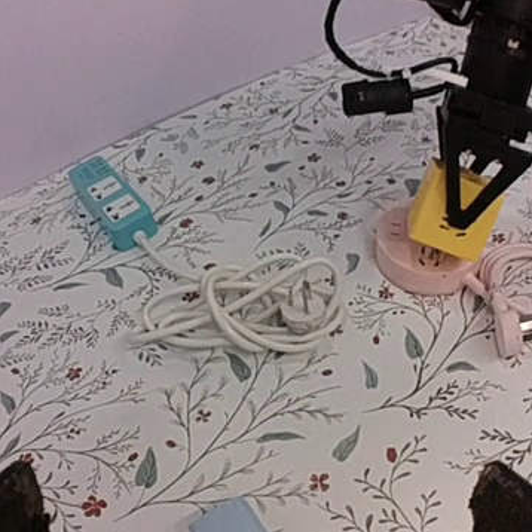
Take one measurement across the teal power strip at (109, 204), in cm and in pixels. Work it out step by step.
True size ≈ 5.3 cm
Opposite edges: (93, 217), (131, 188)
Apparent size = √((131 − 93)² + (217 − 188)²) = 48 px
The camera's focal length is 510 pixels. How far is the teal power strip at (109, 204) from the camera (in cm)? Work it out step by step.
Distance = focal length × true size ÷ apparent size = 510 × 5.3 ÷ 48 = 56.3 cm
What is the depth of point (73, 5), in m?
0.552
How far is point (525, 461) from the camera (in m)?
0.299
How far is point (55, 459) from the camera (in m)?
0.353
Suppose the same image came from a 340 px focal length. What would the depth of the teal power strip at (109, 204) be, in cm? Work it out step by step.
Distance = focal length × true size ÷ apparent size = 340 × 5.3 ÷ 48 = 37.5 cm
